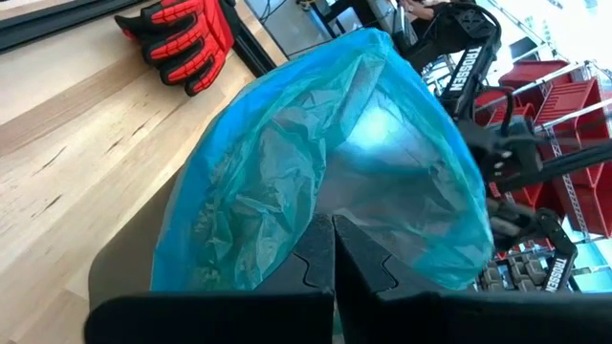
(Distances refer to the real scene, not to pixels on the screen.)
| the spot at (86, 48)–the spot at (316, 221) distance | 421 millimeters |
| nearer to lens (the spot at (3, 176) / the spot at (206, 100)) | The spot at (3, 176) |
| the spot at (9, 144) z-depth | 277 millimeters |
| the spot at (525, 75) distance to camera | 2215 millimeters |
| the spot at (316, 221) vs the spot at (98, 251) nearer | The spot at (316, 221) |
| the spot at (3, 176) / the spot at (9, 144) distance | 31 millimeters |
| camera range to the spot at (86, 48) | 371 millimeters |
